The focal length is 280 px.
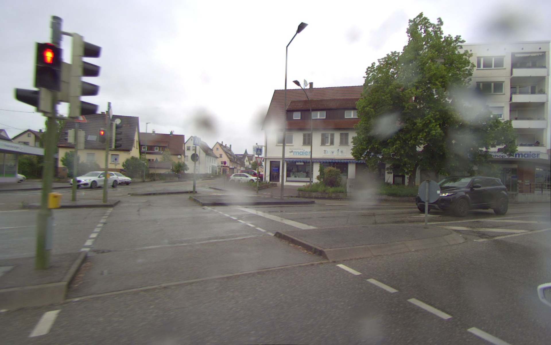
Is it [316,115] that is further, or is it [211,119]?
[316,115]

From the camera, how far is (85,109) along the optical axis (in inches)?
154

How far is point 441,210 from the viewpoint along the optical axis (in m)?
12.1

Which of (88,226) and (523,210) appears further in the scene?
(523,210)

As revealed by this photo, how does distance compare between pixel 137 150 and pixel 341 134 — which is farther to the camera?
pixel 137 150

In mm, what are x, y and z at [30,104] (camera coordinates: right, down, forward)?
(-3080, -843, 3527)

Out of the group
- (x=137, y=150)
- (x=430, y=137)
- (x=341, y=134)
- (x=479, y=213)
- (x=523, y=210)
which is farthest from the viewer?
(x=137, y=150)

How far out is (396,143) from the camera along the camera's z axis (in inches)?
834

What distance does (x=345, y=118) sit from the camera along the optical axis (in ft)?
109

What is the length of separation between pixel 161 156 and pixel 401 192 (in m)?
54.2

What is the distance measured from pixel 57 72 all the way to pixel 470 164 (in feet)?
92.1

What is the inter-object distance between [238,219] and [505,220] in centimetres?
910

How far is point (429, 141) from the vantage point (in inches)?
952

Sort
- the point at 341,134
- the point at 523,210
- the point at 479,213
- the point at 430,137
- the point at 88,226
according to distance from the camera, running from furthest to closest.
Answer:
1. the point at 341,134
2. the point at 430,137
3. the point at 523,210
4. the point at 479,213
5. the point at 88,226

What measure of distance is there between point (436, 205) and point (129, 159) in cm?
3892

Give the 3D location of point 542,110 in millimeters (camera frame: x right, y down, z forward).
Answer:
(29437, -6832, 31397)

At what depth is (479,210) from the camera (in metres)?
12.7

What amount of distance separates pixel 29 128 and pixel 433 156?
9547 centimetres

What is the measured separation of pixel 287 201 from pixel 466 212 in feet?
25.7

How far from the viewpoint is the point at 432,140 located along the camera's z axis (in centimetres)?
2275

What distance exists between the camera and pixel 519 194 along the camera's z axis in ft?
76.9

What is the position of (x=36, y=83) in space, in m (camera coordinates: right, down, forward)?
(-2.96, -1.07, 3.46)

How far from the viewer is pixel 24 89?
11.4 ft
